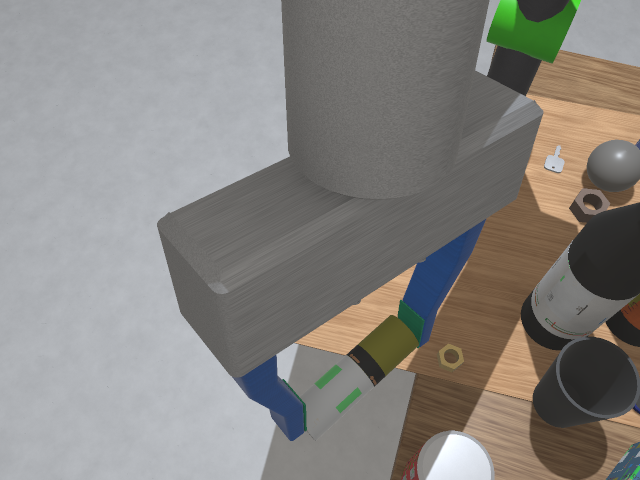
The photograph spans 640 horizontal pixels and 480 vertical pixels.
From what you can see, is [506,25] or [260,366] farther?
[506,25]

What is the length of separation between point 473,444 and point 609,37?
2152 millimetres

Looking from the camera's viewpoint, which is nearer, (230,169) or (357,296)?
(357,296)

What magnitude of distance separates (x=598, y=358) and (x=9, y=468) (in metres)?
1.459

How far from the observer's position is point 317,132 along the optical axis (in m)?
0.167

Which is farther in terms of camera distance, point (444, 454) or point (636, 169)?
point (636, 169)

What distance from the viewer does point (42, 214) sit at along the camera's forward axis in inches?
72.42

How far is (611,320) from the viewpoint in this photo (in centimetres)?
68.2

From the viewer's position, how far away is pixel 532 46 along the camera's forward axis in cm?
63.7

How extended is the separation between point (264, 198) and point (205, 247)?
2.6 centimetres

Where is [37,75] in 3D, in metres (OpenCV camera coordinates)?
(-1.006, -0.586, 2.111)

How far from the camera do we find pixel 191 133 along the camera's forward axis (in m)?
1.990

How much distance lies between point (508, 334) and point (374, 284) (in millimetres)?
524

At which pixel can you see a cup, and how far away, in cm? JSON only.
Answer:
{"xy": [587, 383], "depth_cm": 63.1}

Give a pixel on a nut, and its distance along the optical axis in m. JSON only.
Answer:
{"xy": [593, 200], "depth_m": 0.764}

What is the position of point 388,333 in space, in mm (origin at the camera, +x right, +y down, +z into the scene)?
(34, 46, 293)

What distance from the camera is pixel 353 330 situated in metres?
0.689

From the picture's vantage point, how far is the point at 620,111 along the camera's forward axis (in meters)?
0.848

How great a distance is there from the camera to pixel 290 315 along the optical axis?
187 millimetres
